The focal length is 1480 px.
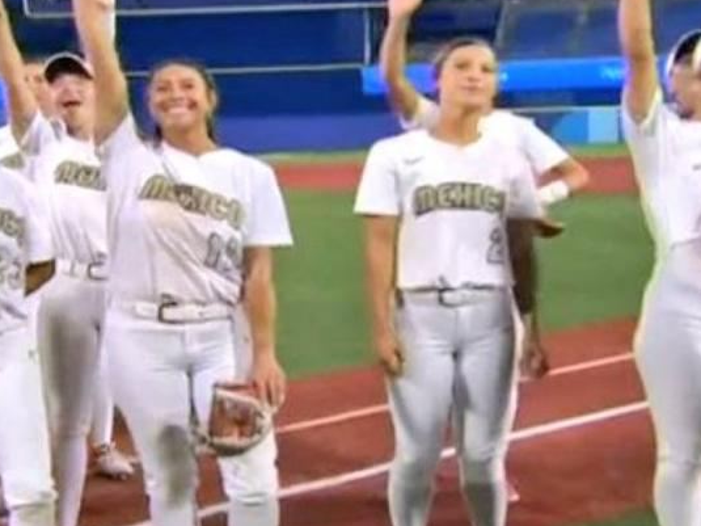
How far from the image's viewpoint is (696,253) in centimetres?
480

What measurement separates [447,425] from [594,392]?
12.5 ft

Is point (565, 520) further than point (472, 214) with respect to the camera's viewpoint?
Yes

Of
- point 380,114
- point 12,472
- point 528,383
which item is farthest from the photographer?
point 380,114

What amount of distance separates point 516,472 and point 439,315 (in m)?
2.36

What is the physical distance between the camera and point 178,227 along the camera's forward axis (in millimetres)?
4634

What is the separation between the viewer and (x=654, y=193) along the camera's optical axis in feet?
16.1

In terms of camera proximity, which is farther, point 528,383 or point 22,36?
point 22,36

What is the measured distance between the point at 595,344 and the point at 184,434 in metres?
5.97

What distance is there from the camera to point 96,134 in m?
4.82

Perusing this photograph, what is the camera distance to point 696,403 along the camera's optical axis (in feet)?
15.9

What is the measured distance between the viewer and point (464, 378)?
499 centimetres

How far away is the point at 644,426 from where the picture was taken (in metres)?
7.90

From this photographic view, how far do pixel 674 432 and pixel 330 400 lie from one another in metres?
4.02

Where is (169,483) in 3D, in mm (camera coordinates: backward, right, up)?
(-4702, -576, -703)

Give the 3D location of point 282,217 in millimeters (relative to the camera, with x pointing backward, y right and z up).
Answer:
(-4883, -225, 151)

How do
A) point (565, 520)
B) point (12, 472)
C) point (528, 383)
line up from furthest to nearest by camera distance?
1. point (528, 383)
2. point (565, 520)
3. point (12, 472)

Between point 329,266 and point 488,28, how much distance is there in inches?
1204

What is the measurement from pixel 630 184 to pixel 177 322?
18.9 m

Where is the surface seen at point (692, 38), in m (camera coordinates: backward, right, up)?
(-4.90, 1.08, 0.72)

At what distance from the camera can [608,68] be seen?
111ft

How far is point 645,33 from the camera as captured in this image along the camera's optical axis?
15.5 ft

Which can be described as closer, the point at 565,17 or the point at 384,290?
the point at 384,290
